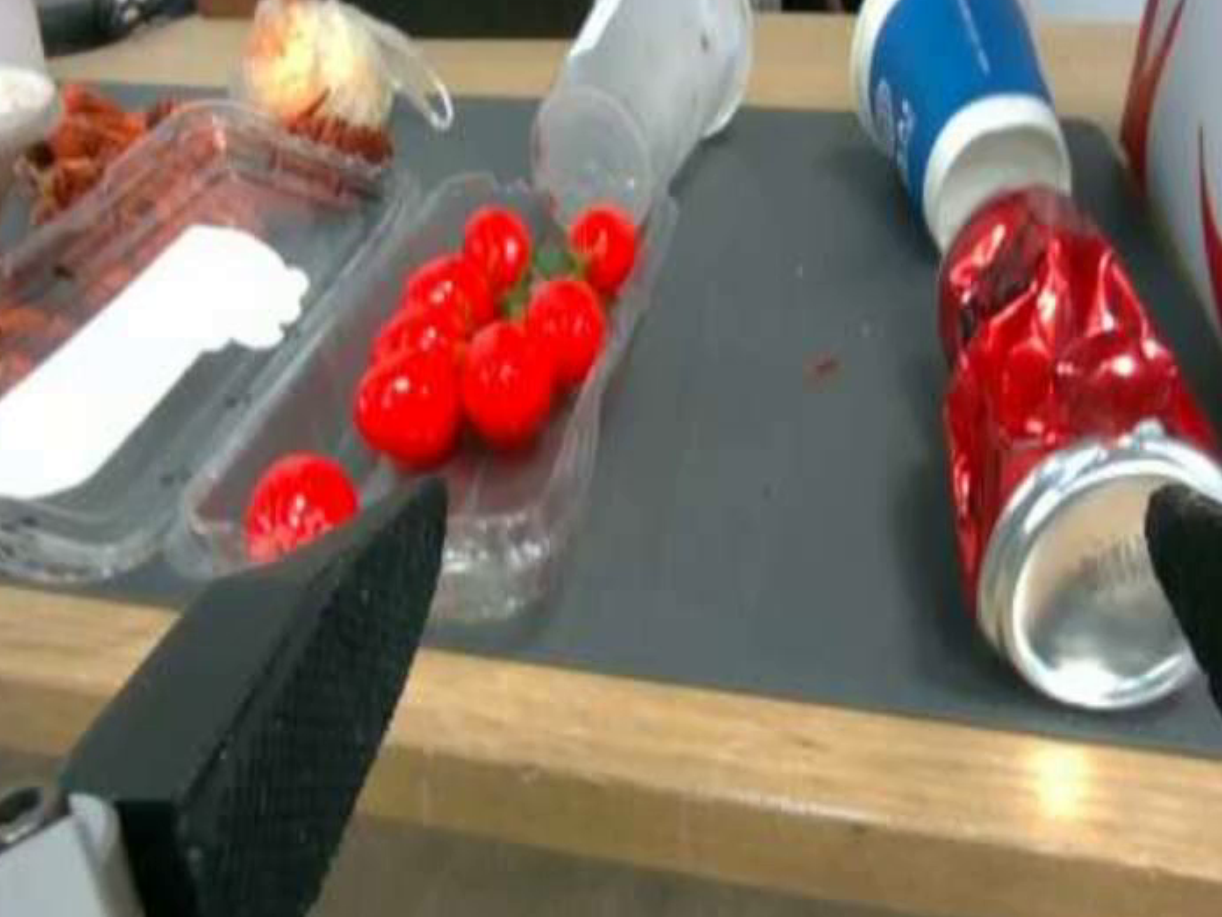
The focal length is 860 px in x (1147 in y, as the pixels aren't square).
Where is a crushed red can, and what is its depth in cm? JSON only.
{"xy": [1078, 443], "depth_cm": 17.6}
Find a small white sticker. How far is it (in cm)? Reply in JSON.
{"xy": [218, 290], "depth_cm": 30.5}
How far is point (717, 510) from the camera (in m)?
0.257
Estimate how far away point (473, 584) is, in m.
0.205
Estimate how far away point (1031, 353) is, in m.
0.233
